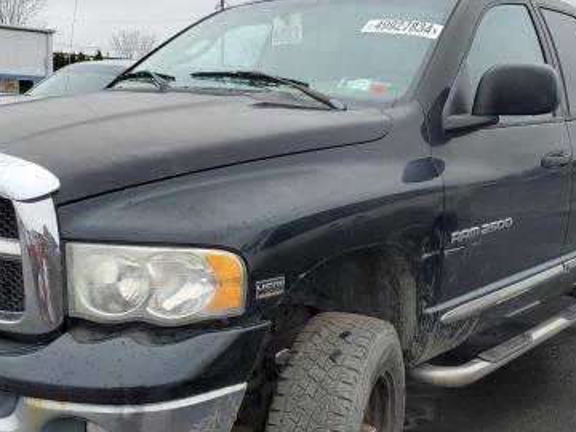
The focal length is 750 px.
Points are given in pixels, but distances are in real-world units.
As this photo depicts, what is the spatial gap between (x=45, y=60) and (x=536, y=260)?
1374 inches

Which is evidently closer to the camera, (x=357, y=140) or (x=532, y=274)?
(x=357, y=140)

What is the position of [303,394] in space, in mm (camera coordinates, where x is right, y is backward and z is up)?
(43, -2100, -505)

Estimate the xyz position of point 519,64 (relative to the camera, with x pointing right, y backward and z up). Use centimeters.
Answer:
(83, -273, 54)

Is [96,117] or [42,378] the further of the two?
[96,117]

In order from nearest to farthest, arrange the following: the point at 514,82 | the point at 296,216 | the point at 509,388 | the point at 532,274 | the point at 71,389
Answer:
1. the point at 71,389
2. the point at 296,216
3. the point at 514,82
4. the point at 532,274
5. the point at 509,388

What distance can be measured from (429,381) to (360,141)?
1.02m

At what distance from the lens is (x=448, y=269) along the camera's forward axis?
106 inches

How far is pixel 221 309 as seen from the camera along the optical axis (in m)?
1.85

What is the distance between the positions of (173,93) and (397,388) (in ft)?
4.63

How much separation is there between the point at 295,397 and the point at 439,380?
3.01 ft

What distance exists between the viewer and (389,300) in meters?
2.64

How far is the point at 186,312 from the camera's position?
5.97 feet

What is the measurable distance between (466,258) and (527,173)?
0.56 m

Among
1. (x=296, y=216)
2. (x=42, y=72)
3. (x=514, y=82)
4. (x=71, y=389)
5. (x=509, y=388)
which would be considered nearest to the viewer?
(x=71, y=389)

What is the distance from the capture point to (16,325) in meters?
1.82

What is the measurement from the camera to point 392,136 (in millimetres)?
2513

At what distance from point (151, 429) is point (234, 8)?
8.57 ft

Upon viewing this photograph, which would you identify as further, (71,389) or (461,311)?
(461,311)

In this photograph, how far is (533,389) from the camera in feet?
13.2

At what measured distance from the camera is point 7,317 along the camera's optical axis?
1845 mm

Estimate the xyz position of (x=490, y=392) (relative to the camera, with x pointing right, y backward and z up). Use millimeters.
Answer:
(1082, -3981, -946)

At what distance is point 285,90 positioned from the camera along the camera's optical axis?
288 cm
